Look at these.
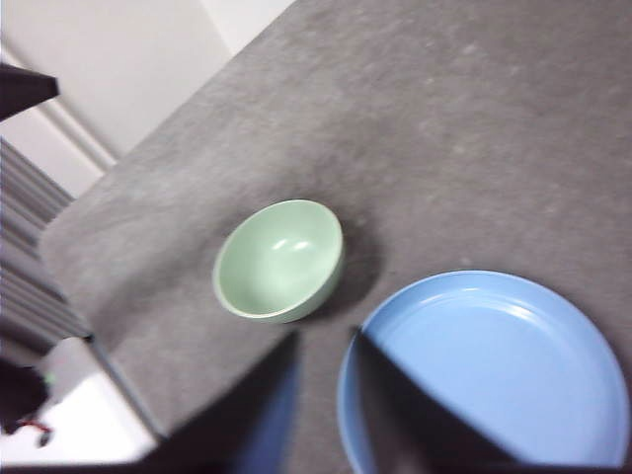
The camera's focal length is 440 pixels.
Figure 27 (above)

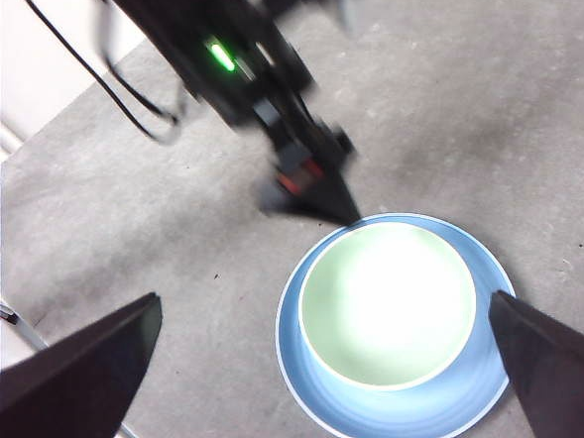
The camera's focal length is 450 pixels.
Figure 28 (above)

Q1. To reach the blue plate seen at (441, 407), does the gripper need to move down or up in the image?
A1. Down.

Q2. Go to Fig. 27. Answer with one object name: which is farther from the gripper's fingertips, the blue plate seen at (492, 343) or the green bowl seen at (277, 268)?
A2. The green bowl.

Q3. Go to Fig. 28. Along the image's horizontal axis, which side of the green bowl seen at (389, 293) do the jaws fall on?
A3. Left.

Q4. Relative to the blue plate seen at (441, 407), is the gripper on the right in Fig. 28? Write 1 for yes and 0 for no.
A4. 0

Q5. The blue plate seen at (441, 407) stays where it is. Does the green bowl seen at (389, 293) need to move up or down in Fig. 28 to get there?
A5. Down.

